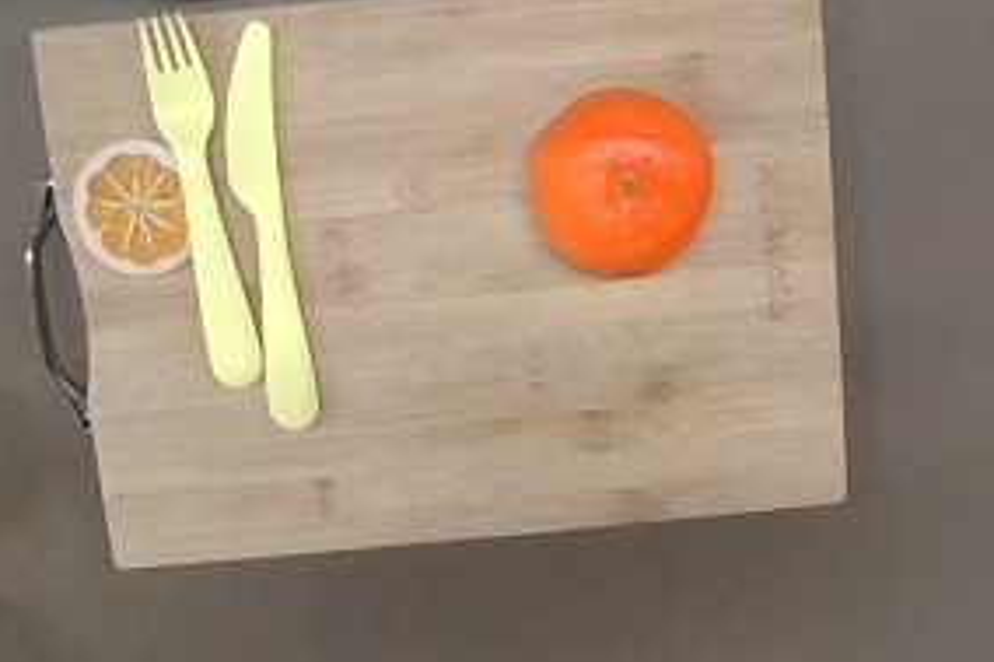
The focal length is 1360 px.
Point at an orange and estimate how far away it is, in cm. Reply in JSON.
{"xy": [624, 162], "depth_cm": 52.3}
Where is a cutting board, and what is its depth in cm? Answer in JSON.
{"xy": [505, 390], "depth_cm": 59.4}
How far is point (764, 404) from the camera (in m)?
0.599
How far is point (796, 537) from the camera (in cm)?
62.3
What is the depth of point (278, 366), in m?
0.583
